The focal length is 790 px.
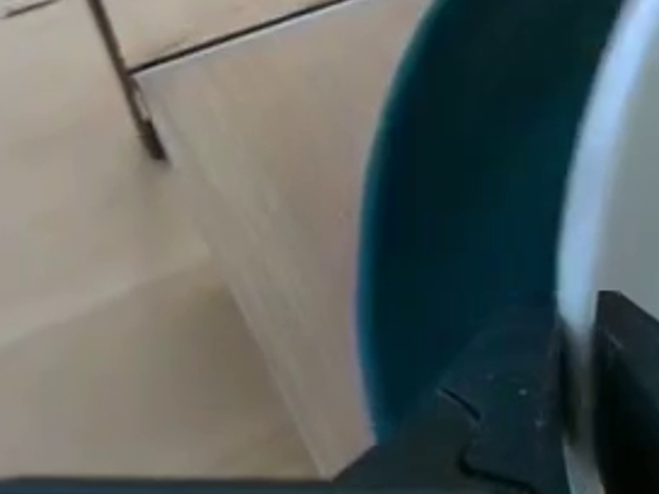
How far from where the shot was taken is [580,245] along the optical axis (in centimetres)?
9.8

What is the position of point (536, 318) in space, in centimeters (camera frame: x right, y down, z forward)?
(2.4, 0.9, 9.1)

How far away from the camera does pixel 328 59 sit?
0.167 metres

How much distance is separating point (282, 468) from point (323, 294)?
0.062 m

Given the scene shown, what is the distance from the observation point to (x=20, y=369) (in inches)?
7.86

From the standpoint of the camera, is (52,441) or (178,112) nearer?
(178,112)

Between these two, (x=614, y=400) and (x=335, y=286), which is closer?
(x=614, y=400)

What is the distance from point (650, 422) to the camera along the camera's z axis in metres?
0.070

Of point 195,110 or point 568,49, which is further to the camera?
point 195,110

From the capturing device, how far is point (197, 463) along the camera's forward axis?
201 mm

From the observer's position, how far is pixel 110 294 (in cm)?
20.3

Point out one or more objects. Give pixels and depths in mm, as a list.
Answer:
- dark teal plate [459,209]: 136 mm

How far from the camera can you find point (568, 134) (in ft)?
0.477

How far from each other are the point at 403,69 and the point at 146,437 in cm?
11.5

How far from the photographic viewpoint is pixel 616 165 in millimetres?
98

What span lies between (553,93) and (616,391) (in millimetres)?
78

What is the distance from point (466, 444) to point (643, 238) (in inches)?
2.13

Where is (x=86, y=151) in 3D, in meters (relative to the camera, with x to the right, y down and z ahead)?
(-0.057, -0.024, 0.207)
